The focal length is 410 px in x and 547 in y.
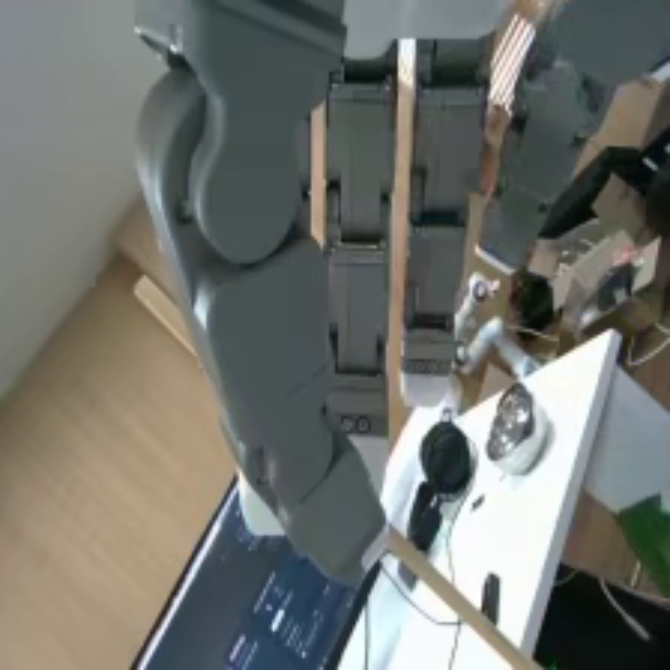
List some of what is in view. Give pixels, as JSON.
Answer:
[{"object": "thin wooden chopstick", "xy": [453, 593]}]

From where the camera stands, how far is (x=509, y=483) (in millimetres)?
698

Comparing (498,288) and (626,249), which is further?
(498,288)

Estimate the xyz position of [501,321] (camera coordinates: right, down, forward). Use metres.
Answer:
(1.020, -0.055, 2.583)

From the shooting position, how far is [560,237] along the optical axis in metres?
2.38

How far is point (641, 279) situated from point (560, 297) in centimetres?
59.1

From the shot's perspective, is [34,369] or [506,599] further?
[34,369]

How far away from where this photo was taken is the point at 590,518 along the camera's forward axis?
5.189ft

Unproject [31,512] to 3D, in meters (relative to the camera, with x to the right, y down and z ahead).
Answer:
(-1.708, 0.753, 2.254)

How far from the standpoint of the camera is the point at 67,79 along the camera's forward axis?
169.3 centimetres

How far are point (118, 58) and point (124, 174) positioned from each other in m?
0.59

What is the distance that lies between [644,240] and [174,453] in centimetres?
271.5

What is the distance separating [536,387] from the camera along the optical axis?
0.78 metres

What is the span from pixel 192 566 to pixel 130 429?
1.88 meters

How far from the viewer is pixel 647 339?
5.853 ft

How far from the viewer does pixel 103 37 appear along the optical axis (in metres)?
1.74

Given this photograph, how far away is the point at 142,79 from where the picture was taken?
206.7 cm

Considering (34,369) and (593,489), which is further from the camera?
(34,369)
